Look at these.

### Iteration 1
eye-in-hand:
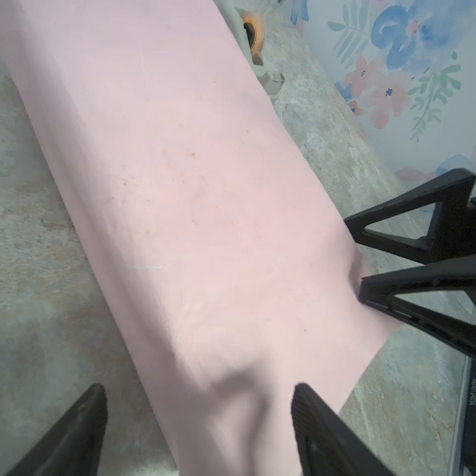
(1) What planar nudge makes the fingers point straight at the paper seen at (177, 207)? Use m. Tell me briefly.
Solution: It needs 0.009 metres left and 0.050 metres up.

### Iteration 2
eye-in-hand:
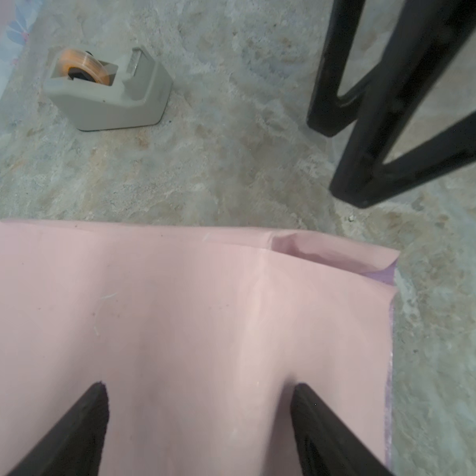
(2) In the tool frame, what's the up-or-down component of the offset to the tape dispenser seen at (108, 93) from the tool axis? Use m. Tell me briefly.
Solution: Just 0.093 metres up.
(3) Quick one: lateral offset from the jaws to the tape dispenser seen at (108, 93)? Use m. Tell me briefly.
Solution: That's 0.084 metres left.
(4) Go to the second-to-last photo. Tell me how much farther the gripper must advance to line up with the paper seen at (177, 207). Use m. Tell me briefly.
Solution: Approximately 0.047 metres.
